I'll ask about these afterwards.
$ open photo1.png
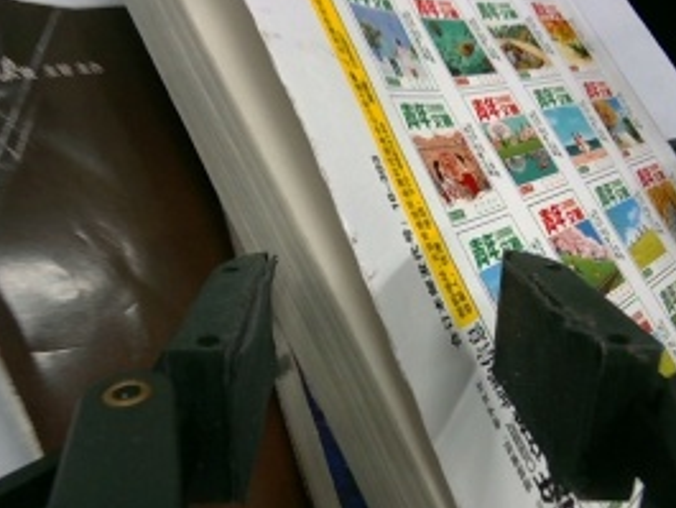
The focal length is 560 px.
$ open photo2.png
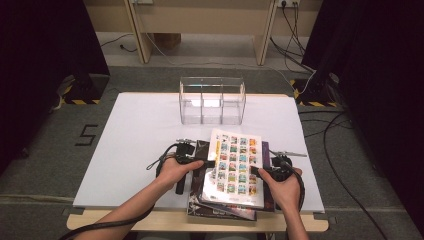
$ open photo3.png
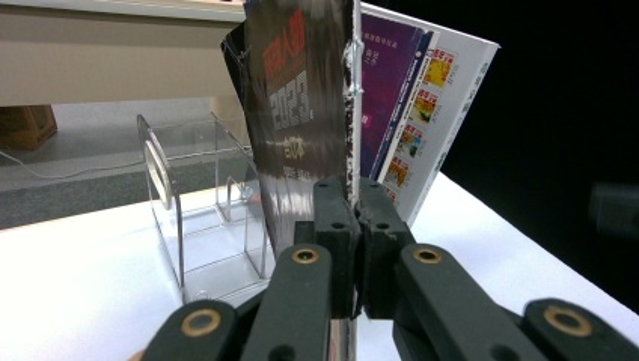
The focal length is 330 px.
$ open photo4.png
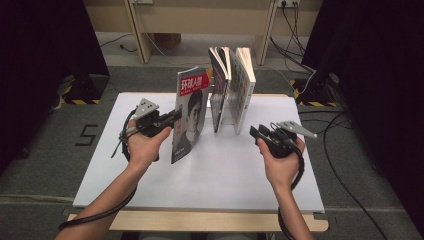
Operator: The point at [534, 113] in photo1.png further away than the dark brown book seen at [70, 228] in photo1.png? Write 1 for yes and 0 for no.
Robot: 1
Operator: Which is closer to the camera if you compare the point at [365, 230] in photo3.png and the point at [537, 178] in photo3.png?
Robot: Should be the point at [365, 230] in photo3.png.
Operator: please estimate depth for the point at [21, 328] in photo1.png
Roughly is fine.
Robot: The depth is 11 centimetres.
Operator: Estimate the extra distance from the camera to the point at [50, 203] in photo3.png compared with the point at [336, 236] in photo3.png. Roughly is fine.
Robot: 118 centimetres.
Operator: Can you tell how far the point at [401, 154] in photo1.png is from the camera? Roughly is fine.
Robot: The camera is 13 centimetres from the point at [401, 154] in photo1.png.
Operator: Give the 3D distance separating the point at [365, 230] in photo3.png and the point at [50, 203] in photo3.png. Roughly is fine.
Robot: The distance is about 158 centimetres.
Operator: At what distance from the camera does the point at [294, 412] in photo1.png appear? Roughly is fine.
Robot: It's 12 centimetres away.
